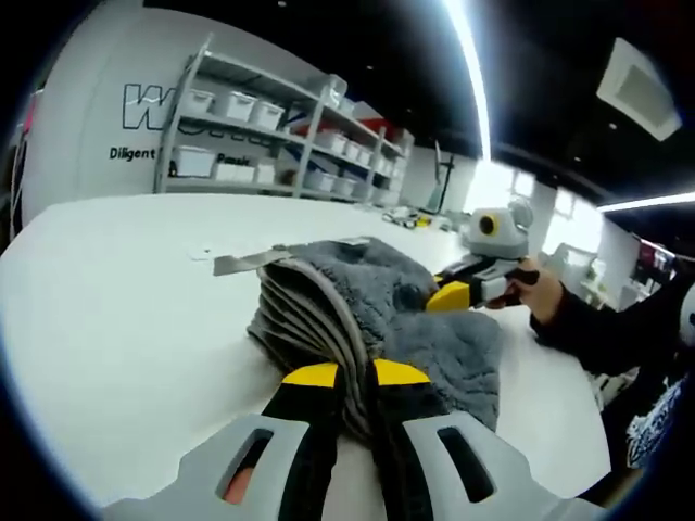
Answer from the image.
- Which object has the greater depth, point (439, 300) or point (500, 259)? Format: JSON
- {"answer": "point (500, 259)"}
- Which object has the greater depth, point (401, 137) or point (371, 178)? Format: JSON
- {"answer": "point (401, 137)"}
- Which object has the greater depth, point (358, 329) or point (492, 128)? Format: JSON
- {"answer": "point (492, 128)"}
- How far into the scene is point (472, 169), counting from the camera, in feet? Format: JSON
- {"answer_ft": 15.8}
